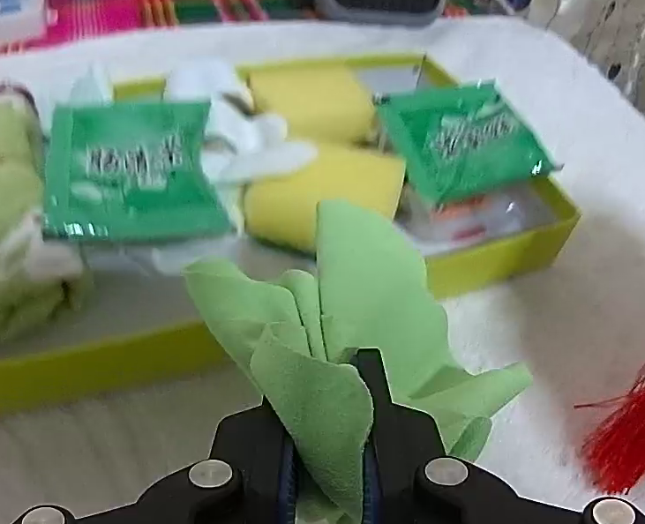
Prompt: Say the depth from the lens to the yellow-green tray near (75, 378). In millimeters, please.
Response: 164

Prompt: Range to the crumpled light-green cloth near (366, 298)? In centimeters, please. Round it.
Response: 14

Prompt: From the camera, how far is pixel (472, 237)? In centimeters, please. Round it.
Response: 25

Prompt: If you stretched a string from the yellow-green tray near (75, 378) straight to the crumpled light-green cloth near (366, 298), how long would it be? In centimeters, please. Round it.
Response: 10

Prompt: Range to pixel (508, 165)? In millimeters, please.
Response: 244

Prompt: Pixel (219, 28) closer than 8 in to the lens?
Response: nope

